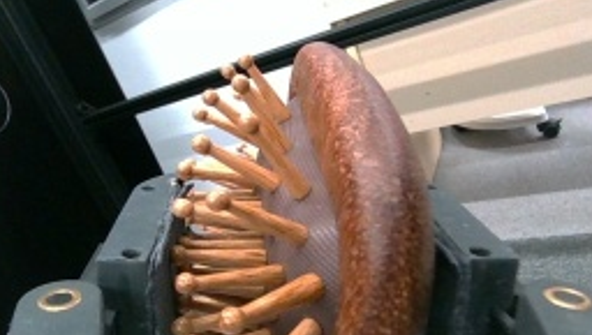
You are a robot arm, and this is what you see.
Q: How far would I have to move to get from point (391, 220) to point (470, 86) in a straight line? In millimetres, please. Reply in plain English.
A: Point (391, 220) and point (470, 86) sit about 1297 mm from each other.
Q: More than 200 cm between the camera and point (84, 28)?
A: No
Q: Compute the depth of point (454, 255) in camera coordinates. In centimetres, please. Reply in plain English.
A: The depth of point (454, 255) is 9 cm.
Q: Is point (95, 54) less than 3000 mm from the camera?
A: Yes
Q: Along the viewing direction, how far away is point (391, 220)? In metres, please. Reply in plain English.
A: The estimated depth of point (391, 220) from the camera is 0.07 m.
